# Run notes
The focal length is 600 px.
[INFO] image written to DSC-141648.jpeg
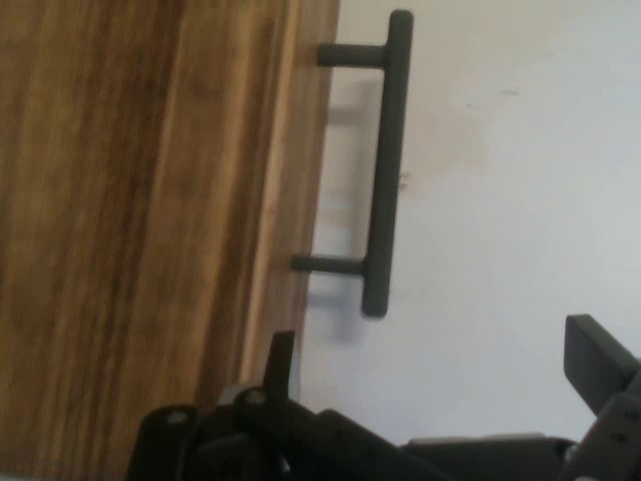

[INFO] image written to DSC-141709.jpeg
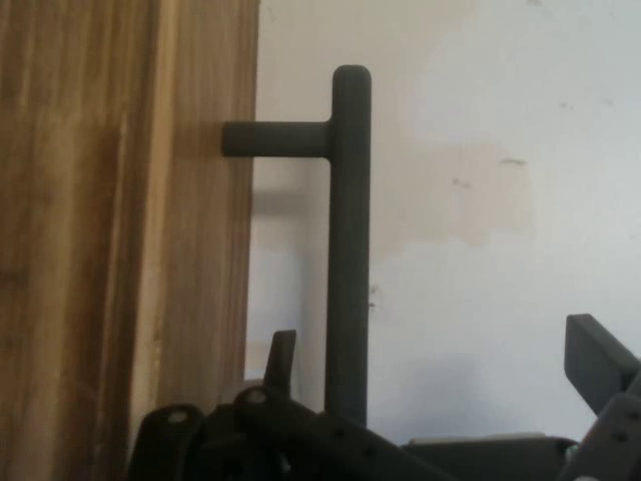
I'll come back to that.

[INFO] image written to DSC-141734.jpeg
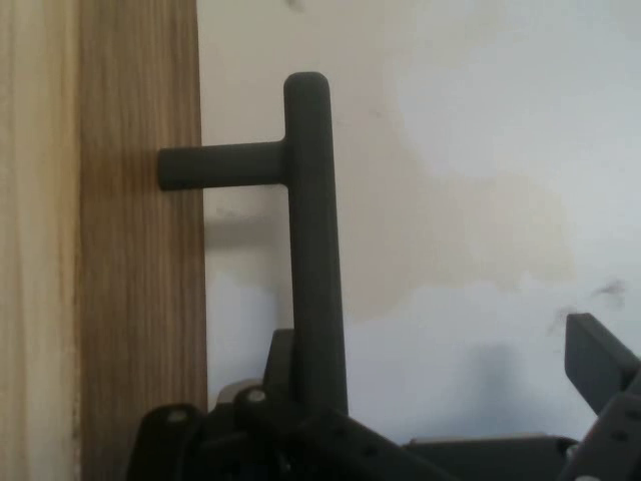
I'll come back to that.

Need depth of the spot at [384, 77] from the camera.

Approx. 10 in.

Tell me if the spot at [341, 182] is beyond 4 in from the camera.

Yes.

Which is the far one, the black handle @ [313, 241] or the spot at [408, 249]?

The spot at [408, 249].

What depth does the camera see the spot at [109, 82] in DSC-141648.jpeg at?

Approx. 11 in.

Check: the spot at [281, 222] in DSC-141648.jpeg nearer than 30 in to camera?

Yes.

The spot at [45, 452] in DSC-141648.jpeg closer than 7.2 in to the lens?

No.

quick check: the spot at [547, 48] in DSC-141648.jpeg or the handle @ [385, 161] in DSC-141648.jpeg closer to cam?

The handle @ [385, 161] in DSC-141648.jpeg.

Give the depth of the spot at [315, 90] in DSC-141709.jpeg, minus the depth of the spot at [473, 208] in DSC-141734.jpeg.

2 in.

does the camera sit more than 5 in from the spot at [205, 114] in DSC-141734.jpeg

Yes.

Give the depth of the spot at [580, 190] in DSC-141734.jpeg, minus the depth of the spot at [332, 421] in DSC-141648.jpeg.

5 in.

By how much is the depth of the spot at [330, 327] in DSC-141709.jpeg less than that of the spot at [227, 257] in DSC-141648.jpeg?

2 in.

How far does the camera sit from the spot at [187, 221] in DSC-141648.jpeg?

Approx. 10 in.

